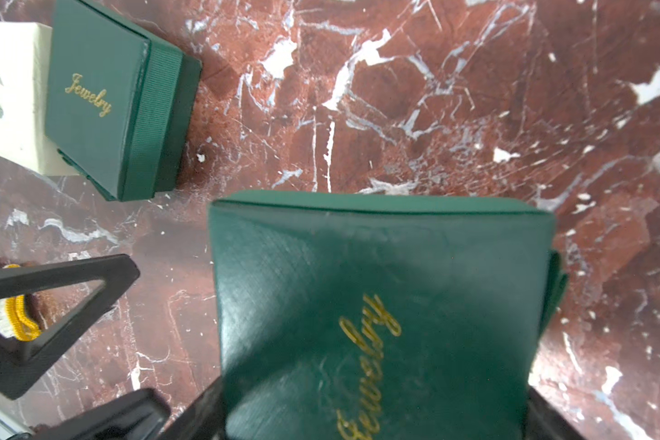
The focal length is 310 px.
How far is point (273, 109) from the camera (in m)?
0.167
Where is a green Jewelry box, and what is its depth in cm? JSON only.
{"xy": [123, 78], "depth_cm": 15.9}
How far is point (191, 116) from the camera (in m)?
0.192
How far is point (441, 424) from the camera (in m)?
0.078
